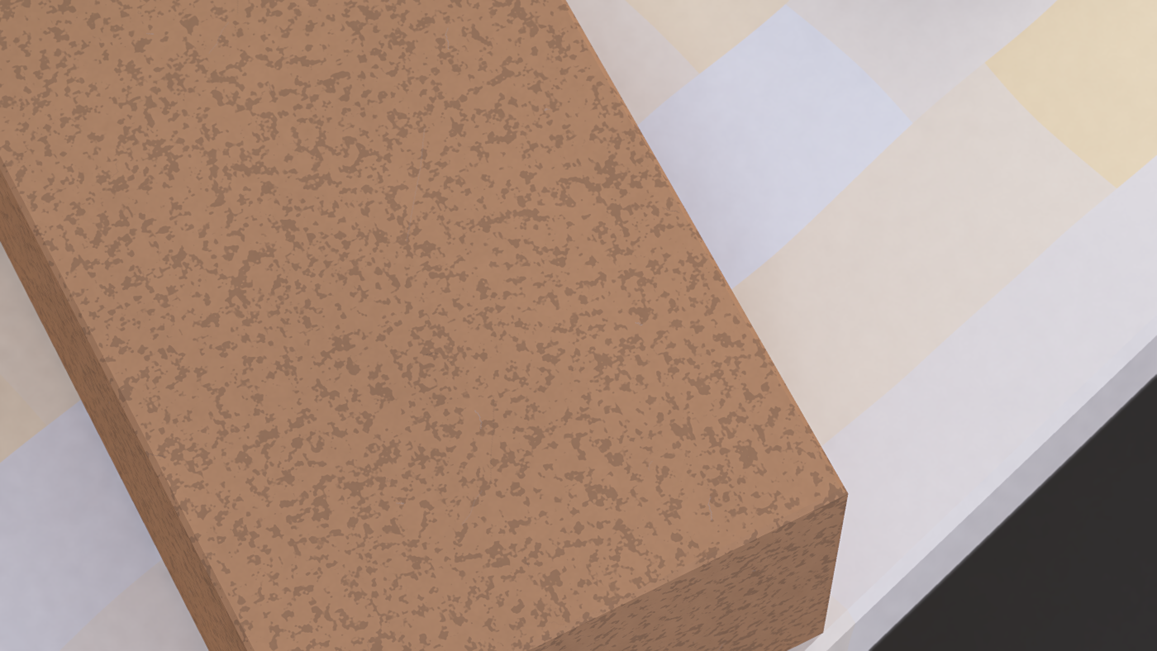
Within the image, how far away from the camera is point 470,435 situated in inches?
24.67

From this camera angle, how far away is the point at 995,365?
27.57 inches

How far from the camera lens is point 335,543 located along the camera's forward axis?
62.1 cm

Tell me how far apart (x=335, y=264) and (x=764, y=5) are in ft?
0.382

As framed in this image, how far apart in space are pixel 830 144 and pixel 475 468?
0.115 meters

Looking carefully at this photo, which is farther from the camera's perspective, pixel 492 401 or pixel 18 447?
pixel 18 447

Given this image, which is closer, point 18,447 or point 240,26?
point 240,26

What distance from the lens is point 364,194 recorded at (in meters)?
0.640

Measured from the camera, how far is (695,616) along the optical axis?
2.104 feet

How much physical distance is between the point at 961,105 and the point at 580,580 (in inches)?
5.32

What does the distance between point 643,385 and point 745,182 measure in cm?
8.9

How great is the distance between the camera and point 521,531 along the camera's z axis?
62.1 centimetres

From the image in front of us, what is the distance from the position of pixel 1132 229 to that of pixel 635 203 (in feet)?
0.345

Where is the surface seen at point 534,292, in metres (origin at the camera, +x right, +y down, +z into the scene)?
(-0.006, -0.005, 0.635)

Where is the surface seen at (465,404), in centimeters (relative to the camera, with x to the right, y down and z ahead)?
(-1.6, 1.1, 62.8)

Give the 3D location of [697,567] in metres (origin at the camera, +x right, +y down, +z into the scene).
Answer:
(0.017, 0.034, 0.621)

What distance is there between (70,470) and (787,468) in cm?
12.7

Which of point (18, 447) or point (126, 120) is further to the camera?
point (18, 447)

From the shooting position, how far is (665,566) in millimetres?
620

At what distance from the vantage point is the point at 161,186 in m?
0.641

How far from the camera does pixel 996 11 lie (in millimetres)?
723
